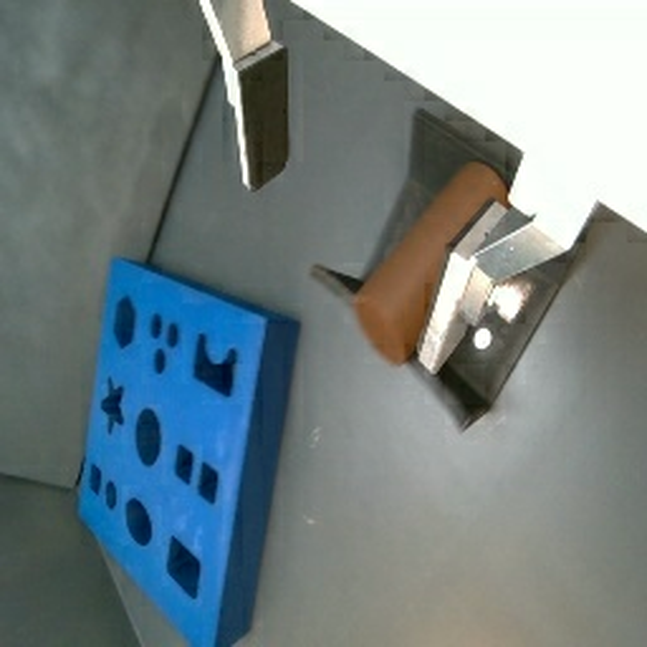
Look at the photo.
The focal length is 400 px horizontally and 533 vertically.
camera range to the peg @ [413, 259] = 0.22 m
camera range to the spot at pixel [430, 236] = 0.22 m
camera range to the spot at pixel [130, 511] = 0.41 m
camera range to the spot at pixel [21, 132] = 0.41 m
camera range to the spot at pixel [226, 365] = 0.39 m
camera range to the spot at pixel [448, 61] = 0.07 m
